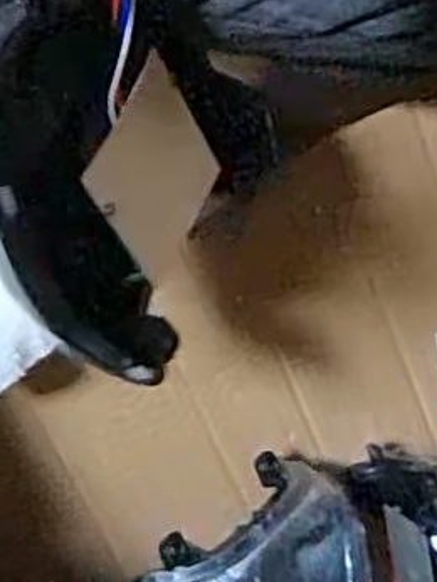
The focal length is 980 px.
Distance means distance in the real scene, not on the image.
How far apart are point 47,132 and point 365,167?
22.2 cm

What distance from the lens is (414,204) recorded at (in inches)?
20.44

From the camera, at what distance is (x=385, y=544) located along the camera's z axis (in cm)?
52.8

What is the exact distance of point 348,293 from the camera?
1.726ft

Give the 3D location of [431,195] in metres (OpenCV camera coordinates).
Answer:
(0.110, -0.049, 0.520)

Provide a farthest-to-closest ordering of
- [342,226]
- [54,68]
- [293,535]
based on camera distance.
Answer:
[342,226] → [293,535] → [54,68]

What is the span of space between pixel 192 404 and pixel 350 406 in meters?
0.094

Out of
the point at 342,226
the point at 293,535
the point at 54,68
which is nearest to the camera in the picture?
the point at 54,68

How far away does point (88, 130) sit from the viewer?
33.5 cm

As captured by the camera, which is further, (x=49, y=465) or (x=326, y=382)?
(x=326, y=382)

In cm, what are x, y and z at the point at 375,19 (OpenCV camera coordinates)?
(5.9, -10.2, 37.8)

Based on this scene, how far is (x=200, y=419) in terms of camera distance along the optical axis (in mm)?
515

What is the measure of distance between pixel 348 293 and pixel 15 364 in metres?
0.186

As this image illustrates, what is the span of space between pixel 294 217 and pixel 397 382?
113 mm

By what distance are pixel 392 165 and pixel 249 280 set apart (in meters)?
0.093

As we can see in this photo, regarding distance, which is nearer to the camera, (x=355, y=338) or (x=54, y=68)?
(x=54, y=68)

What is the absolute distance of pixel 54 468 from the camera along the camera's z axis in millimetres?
481

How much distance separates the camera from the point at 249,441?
52.8cm

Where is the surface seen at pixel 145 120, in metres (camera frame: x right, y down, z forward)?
(-0.028, -0.064, 0.369)

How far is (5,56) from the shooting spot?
13.08 inches

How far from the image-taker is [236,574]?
1.437 feet

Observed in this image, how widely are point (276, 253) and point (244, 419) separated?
0.298ft
